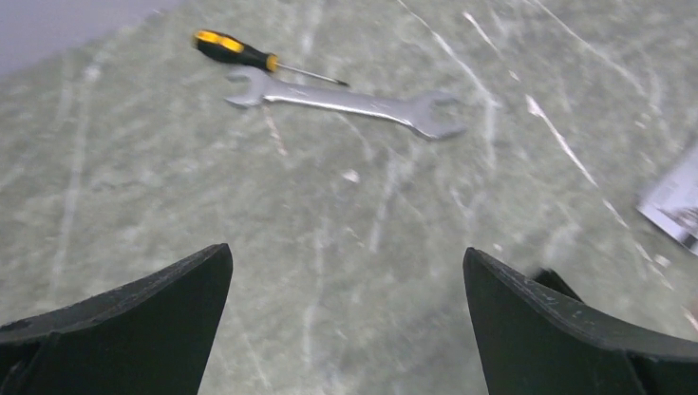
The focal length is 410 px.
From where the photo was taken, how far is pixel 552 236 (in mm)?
327

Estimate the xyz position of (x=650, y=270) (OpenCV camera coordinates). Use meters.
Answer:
(0.238, 0.057, 0.311)

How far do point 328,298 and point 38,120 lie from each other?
1.123 feet

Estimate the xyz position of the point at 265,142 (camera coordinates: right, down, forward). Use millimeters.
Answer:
(-77, -50, 383)

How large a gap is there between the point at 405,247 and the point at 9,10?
42.5 centimetres

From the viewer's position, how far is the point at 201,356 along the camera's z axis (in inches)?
4.92

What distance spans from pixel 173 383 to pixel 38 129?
1.367ft

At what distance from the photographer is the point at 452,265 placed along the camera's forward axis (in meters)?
0.328

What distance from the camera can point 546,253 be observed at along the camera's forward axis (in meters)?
0.323

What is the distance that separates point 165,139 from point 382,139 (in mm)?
205

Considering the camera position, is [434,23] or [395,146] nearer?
[395,146]

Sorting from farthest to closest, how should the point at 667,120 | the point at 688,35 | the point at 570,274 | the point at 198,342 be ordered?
the point at 688,35 > the point at 667,120 > the point at 570,274 > the point at 198,342

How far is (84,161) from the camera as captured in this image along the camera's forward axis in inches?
15.51

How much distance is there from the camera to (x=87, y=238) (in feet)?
1.204

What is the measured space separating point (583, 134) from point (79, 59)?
50.4 centimetres

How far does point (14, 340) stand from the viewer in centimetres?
6.3

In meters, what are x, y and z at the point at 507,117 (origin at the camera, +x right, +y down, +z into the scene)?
(0.144, -0.073, 0.368)

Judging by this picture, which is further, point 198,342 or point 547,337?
point 198,342

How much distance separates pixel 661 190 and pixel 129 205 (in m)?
0.450

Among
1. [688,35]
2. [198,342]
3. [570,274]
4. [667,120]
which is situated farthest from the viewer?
[688,35]

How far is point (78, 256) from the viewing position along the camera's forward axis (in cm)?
36.2

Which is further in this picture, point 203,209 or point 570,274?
point 203,209

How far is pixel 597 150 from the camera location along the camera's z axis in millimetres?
349
